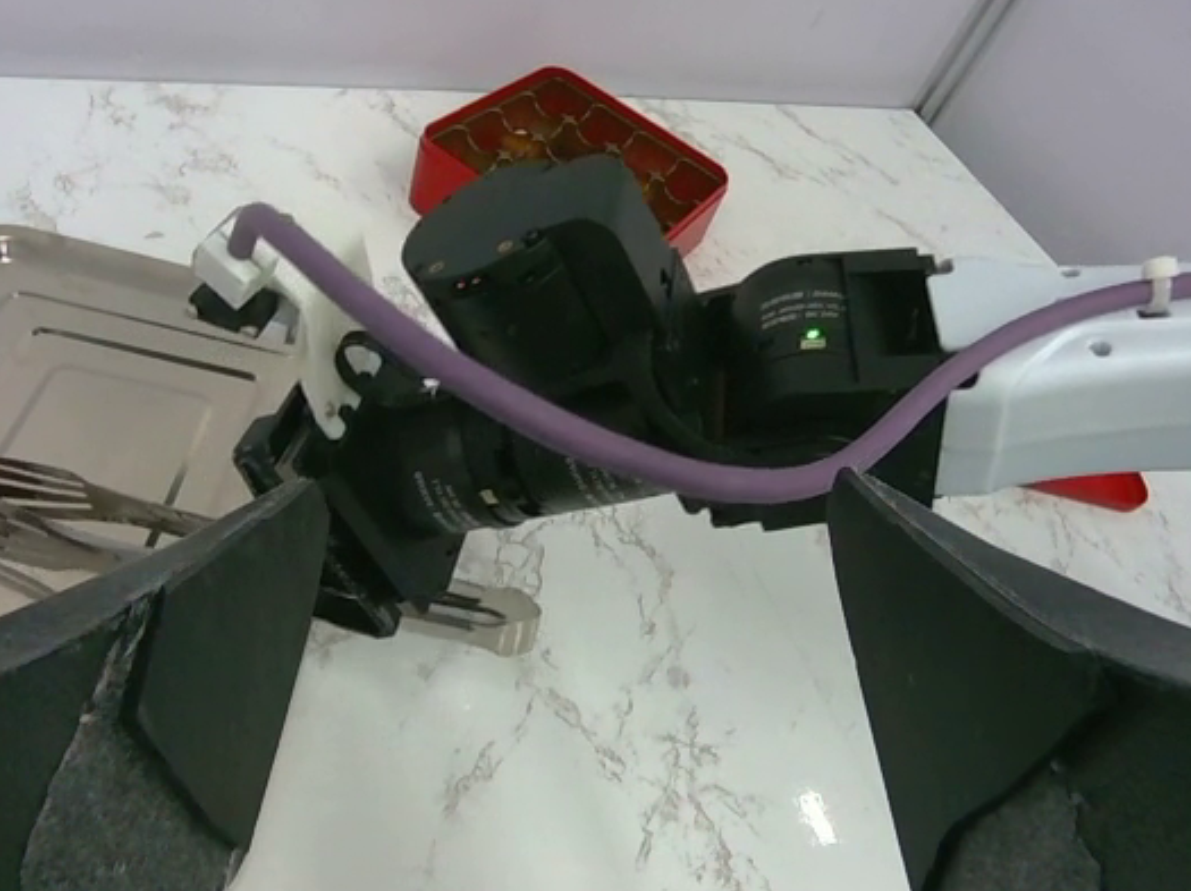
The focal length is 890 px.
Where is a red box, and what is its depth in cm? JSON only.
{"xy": [552, 114], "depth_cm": 71.7}
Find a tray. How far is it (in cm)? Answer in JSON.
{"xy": [37, 345], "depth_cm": 48.9}
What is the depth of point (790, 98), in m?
0.967
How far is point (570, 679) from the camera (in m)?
0.454
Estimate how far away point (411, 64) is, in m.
0.758
